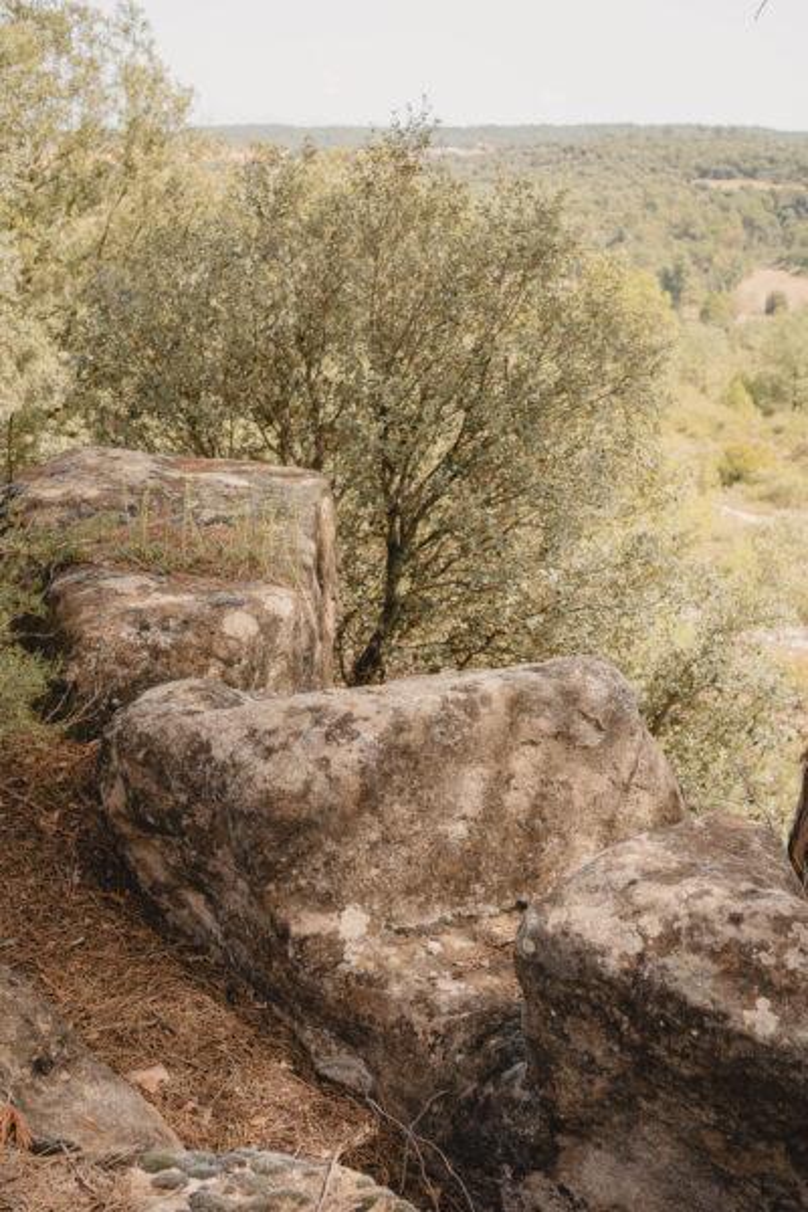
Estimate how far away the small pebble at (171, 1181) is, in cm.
327.0
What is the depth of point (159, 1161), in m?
3.408
